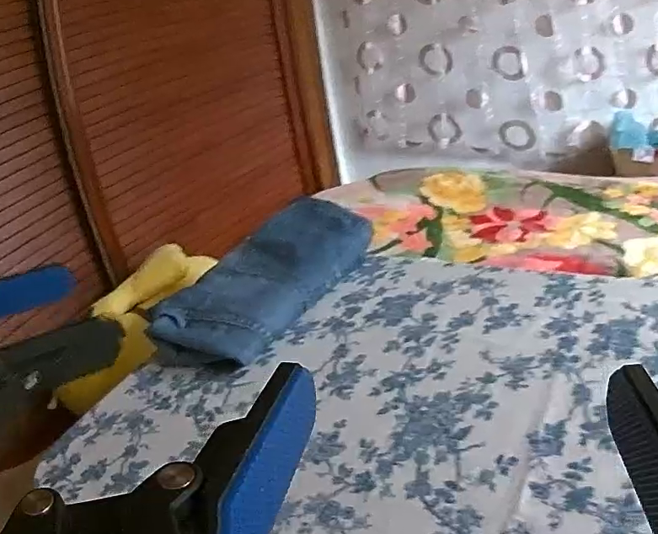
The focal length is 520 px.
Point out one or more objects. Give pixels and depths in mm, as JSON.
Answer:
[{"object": "wardrobe", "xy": [44, 4], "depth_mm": 708}]

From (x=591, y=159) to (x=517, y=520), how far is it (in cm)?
206.3

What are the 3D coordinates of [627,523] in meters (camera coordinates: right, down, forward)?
(0.179, 0.165, 0.269)

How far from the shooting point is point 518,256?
1.05 m

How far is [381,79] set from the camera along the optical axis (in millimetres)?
2275

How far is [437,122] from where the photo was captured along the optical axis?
2255 mm

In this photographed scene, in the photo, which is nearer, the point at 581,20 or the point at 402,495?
the point at 402,495

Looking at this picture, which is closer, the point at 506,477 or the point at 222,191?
the point at 506,477

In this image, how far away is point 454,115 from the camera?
2201 mm

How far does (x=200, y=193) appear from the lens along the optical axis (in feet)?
3.66

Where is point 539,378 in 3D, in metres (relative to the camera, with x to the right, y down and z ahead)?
(0.171, 0.094, 0.408)

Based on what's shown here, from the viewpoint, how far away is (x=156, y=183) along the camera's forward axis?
100.1 centimetres

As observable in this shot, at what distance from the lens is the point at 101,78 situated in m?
0.85

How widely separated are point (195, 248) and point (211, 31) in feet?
1.55

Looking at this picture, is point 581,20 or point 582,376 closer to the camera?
point 582,376

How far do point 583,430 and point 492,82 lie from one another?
198.8 centimetres

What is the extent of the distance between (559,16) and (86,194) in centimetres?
184.0

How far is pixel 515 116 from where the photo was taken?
6.815 ft
